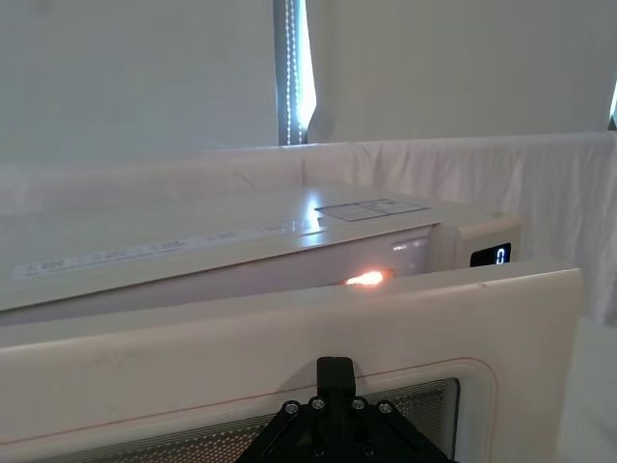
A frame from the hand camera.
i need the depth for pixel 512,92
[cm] 101.6 centimeters
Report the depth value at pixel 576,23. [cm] 103.3 centimeters
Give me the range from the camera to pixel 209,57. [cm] 70.8 centimeters
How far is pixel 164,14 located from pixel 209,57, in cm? 9.8 centimeters
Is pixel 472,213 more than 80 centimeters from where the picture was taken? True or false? false
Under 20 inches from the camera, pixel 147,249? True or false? true
